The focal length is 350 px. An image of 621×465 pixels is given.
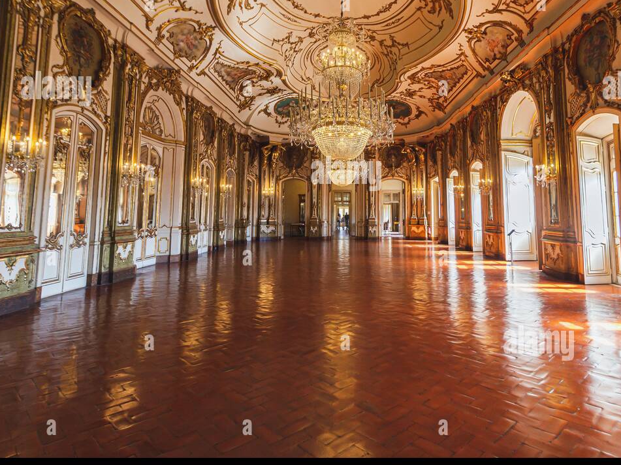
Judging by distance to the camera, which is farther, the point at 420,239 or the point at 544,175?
the point at 420,239

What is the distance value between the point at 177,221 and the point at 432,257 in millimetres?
7654

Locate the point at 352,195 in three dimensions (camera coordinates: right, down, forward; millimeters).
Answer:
(2508, -2160, 19291)

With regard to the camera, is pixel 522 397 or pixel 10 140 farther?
pixel 10 140

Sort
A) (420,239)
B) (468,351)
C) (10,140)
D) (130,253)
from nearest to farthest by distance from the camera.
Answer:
(468,351) → (10,140) → (130,253) → (420,239)

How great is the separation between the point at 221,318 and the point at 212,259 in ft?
20.8

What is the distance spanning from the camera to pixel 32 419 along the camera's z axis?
7.95ft

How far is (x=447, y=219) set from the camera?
48.5 feet

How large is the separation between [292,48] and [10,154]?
8095mm

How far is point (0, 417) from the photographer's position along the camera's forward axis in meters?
2.48

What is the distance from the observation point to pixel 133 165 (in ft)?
25.6

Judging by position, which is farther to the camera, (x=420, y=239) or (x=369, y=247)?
(x=420, y=239)

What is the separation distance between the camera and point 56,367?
10.6 feet

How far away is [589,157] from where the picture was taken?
20.1 feet

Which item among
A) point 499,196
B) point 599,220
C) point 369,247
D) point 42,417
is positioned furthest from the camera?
point 369,247

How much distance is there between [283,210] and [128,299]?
14502 millimetres

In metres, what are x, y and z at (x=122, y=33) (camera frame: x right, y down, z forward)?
(-3.78, -4.09, 7.19)

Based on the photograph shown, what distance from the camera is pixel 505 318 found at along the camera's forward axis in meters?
4.18

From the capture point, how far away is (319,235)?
19.6 metres

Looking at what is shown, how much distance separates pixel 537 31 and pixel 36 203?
32.6 ft

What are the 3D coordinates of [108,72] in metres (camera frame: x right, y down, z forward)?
(-3.88, -3.17, 6.98)

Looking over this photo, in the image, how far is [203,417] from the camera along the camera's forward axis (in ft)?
7.66

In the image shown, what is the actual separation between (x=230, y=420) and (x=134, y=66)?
26.4ft
